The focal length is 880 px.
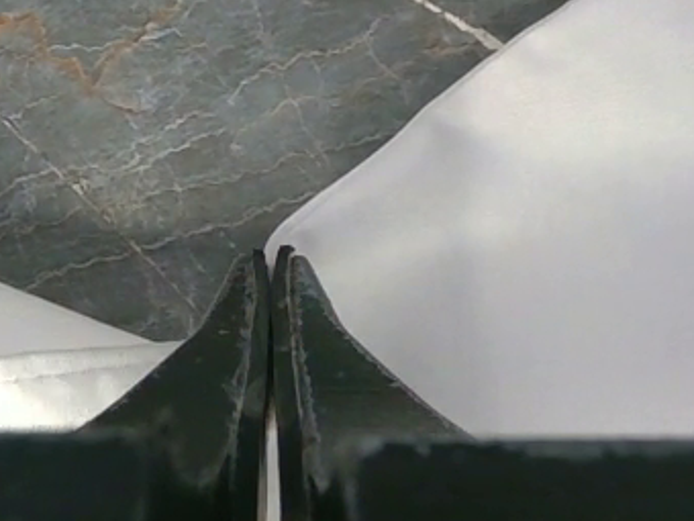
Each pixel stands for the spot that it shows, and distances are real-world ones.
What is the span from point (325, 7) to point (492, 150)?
46mm

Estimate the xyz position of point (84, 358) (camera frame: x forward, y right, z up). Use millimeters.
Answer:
(189, -57, -21)

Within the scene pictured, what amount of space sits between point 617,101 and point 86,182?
0.110 meters

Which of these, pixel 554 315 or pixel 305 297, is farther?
pixel 554 315

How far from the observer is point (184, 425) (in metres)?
0.080

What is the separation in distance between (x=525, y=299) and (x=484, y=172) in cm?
2.4

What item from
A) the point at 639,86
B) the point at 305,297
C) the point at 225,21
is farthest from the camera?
the point at 225,21

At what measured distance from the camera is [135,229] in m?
0.191

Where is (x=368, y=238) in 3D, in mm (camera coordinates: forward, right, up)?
(170, 4, 5)

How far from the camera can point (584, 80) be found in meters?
0.162

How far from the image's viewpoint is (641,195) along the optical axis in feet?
0.529

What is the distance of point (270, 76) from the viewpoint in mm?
182

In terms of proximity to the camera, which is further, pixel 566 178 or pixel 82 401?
pixel 82 401

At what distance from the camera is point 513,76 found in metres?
0.168

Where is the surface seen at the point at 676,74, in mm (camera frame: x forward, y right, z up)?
(158, 58, 33)

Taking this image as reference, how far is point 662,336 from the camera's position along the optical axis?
165mm

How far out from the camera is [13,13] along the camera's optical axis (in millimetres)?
183

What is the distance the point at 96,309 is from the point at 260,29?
0.072m

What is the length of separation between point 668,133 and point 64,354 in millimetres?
129

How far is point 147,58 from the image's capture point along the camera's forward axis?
183mm

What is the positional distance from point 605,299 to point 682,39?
0.048 meters

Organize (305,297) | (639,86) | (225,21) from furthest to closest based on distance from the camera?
(225,21) > (639,86) > (305,297)

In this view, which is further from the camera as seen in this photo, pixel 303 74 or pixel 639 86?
pixel 303 74
